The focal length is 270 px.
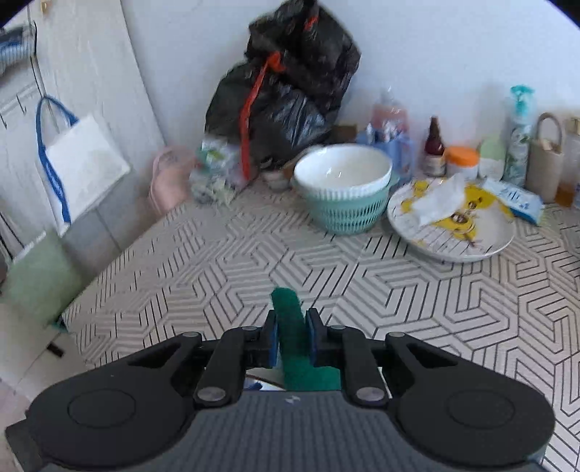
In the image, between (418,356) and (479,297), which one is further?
(479,297)

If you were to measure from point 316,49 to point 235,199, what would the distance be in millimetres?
373

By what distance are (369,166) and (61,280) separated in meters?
0.837

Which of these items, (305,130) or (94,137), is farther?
(94,137)

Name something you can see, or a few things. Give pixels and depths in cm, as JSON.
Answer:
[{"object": "tissue", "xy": [441, 201], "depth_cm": 36.7}]

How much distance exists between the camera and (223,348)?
0.256 feet

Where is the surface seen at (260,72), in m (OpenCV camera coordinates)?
(-0.060, -0.354, 0.447)

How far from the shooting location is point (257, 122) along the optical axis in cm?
47.7

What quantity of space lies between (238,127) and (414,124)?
1.198ft

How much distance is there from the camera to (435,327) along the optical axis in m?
0.258

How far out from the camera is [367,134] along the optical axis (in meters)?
0.419

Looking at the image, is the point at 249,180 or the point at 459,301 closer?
the point at 459,301

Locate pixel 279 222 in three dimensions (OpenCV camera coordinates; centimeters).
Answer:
(-2.1, -5.2, 48.5)

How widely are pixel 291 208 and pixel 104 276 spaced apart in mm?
442

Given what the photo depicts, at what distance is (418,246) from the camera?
324 millimetres

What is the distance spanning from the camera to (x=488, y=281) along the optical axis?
27.7 centimetres

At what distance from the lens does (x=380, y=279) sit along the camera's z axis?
0.330m

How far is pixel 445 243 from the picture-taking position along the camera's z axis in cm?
33.5
